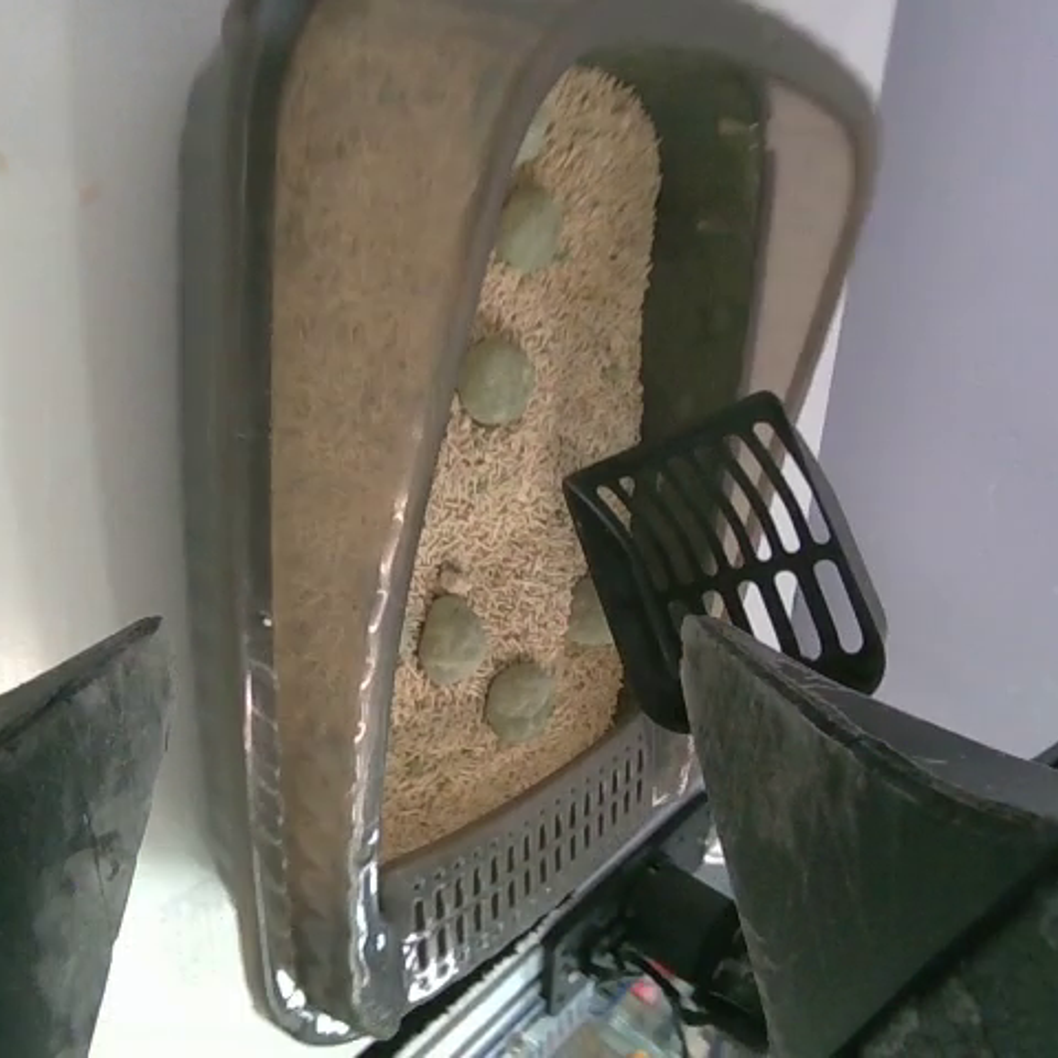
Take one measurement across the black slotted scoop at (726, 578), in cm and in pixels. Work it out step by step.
Real span ≈ 9.3 cm
Endpoints: (611, 627), (847, 528)
Span in pixels = √((847 - 611)² + (627 - 528)²) = 256 px
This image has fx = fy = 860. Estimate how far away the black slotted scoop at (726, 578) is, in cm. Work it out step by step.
Depth = focal length × real span / span in pixels = 860 × 9.3 / 256 = 31.2 cm
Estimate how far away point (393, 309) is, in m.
0.18
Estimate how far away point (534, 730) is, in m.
0.37
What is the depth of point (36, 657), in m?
0.24
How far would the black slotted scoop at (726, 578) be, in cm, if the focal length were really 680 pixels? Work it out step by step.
Depth = focal length × real span / span in pixels = 680 × 9.3 / 256 = 24.7 cm
